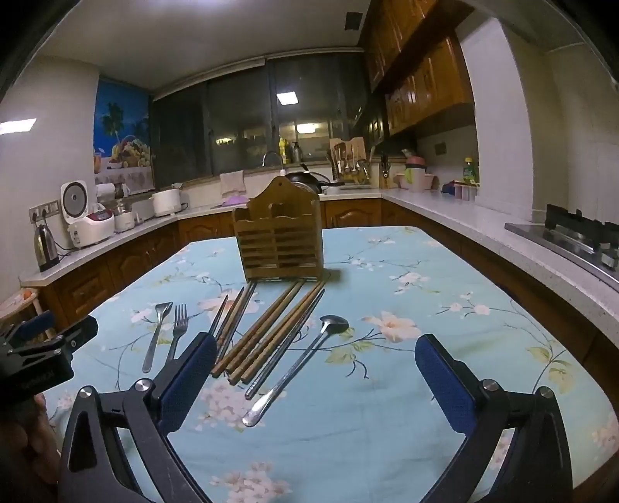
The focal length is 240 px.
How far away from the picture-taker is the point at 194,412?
0.163 metres

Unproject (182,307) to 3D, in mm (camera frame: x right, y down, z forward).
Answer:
(-209, 67, 332)

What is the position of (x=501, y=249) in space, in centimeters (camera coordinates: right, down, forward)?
(36.5, -3.1, 35.9)

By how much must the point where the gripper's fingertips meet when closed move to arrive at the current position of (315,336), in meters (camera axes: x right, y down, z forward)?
(0.000, 0.041, 0.125)

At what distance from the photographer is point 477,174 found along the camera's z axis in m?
0.843

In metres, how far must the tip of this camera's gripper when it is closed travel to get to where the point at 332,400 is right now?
0.087

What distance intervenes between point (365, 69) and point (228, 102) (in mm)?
1307

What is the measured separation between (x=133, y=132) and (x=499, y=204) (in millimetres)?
2774

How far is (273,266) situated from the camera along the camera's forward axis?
400mm

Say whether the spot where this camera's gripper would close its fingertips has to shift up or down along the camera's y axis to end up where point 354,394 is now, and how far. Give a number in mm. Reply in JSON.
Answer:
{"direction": "down", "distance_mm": 70}

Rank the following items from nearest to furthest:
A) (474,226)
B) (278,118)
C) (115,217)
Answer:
1. (474,226)
2. (115,217)
3. (278,118)

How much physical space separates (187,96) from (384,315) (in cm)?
262.3

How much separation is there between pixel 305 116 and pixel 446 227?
68.22 inches

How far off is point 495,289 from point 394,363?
0.216 m

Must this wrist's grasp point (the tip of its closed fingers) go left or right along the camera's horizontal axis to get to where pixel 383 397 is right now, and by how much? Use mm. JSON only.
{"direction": "right", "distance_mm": 55}

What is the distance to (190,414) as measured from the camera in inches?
6.29

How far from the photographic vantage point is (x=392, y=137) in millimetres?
1775

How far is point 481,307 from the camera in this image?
0.249m

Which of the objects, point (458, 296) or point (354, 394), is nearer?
point (354, 394)

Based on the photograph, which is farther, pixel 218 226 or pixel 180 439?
pixel 218 226

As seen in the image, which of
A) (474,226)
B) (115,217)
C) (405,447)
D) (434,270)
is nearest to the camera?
(405,447)

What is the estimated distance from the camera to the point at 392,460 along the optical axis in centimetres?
11.5

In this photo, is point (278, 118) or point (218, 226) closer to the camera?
point (218, 226)

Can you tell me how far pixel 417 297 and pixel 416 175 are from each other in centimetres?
129.6

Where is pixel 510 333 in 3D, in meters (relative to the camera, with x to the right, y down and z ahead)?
(0.222, 0.077, 0.193)

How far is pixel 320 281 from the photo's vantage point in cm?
37.3

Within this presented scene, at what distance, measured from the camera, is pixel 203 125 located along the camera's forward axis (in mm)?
1822
